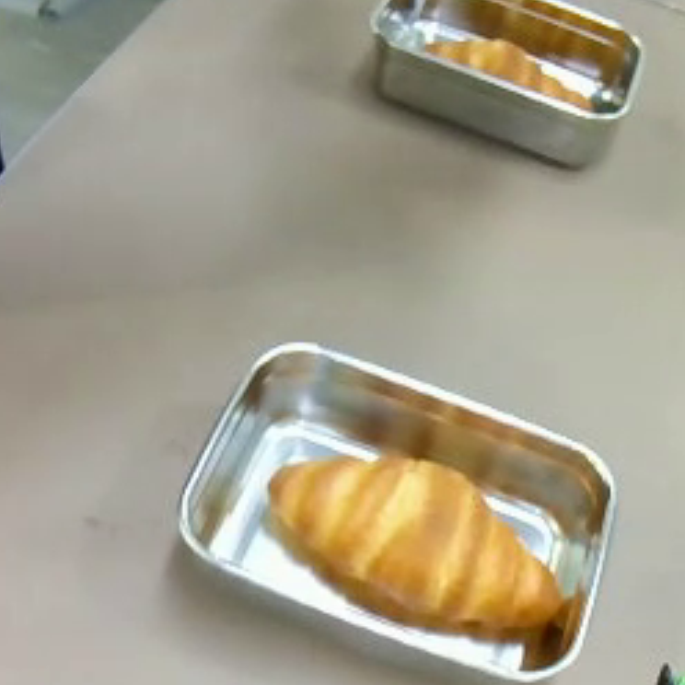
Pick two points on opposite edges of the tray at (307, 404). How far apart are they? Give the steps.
Real span ~ 12.7 cm
Edges: (356, 643), (450, 392)
Span in the image = sqrt((450 - 356)**2 + (643 - 392)**2) = 268 px
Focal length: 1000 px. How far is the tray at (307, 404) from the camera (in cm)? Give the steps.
Depth = focal length * real span / span in the image = 1000 * 12.7 / 268 = 47.4 cm
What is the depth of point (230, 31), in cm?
70.5
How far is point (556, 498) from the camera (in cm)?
49.4
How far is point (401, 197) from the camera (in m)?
0.631
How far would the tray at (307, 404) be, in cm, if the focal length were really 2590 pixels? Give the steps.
Depth = focal length * real span / span in the image = 2590 * 12.7 / 268 = 122.7 cm
